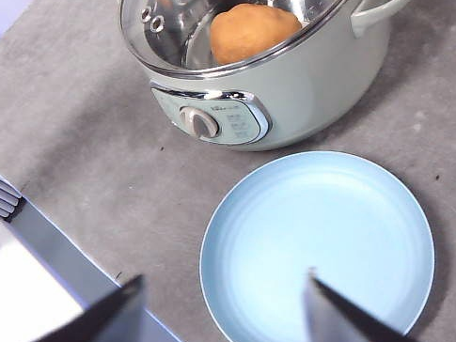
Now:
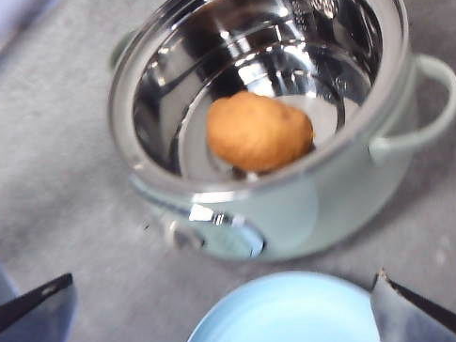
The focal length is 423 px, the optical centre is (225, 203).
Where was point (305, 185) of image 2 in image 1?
[302, 54]
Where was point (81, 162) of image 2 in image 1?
[93, 106]
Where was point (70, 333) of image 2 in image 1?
[103, 242]
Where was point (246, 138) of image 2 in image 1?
[247, 38]
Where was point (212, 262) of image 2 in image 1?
[223, 165]
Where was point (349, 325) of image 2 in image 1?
[346, 189]
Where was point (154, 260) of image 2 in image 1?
[172, 173]
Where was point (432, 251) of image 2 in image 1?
[409, 124]
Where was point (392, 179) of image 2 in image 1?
[372, 62]
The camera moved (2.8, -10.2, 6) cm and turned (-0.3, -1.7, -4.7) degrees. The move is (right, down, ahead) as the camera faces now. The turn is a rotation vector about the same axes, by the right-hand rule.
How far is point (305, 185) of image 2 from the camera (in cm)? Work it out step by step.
In image 1: (302, 54)
Lens distortion: small
Without the rotation = (302, 54) rotated by (0.3, 1.7, 4.7) degrees = (327, 58)
Parallax in y = 58 − 185 = -127 px
Pixels from centre = 58 − 203 = -145 px
Depth = (focal length × move down − pixels from centre × move ahead) / parallax = (423 × (-10.2) − (-145) × 6) / (-127) = (-4314.6 − (-870)) / (-127) = -3444.6 / (-127) = 27.1 cm
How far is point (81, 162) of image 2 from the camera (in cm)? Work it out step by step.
In image 1: (93, 106)
Lens distortion: small
Without the rotation = (93, 106) rotated by (0.3, 1.7, 4.7) degrees = (115, 95)
Parallax in y = 95 − 162 = -67 px
Pixels from centre = 95 − 203 = -108 px
Depth = (focal length × move down − pixels from centre × move ahead) / parallax = (423 × (-10.2) − (-108) × 6) / (-67) = (-4314.6 − (-648)) / (-67) = -3666.6 / (-67) = 54.7 cm
